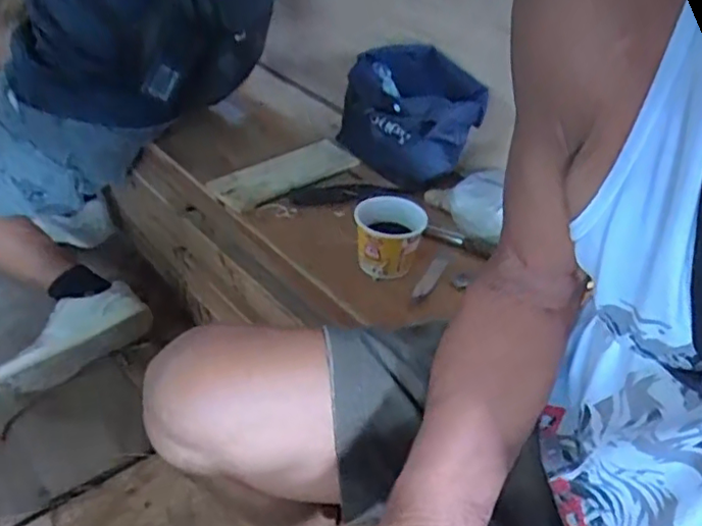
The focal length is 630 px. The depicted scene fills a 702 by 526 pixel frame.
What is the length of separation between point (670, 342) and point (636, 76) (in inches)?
4.42

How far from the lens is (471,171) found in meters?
0.952

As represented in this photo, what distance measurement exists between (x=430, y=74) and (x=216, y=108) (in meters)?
0.361

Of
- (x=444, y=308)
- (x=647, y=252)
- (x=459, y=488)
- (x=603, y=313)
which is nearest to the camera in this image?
(x=647, y=252)

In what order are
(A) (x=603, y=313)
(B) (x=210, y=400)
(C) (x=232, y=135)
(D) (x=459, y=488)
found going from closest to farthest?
(A) (x=603, y=313) < (D) (x=459, y=488) < (B) (x=210, y=400) < (C) (x=232, y=135)

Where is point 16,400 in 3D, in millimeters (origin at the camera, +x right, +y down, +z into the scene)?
(-538, 221, 1010)

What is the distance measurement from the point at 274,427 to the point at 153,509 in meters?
0.494

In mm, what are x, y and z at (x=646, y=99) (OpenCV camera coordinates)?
(116, -64, 246)

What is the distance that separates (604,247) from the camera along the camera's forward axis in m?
0.287

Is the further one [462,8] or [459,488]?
[462,8]

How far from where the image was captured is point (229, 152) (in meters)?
1.096

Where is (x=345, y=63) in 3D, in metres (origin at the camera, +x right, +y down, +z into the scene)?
(-0.013, -0.456, 1.435)

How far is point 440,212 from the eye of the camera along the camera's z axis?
967 millimetres

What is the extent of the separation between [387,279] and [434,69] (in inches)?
16.44

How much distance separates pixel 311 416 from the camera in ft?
1.569

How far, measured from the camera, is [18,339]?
1.070 meters

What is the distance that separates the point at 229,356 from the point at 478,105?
630 millimetres

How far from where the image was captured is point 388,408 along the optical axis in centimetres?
48.3

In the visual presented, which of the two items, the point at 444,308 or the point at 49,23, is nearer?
the point at 444,308

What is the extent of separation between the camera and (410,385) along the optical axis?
0.490 meters

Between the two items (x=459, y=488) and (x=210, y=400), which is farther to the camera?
(x=210, y=400)

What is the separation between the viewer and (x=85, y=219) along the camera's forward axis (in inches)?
46.40

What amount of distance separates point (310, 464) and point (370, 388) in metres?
0.072
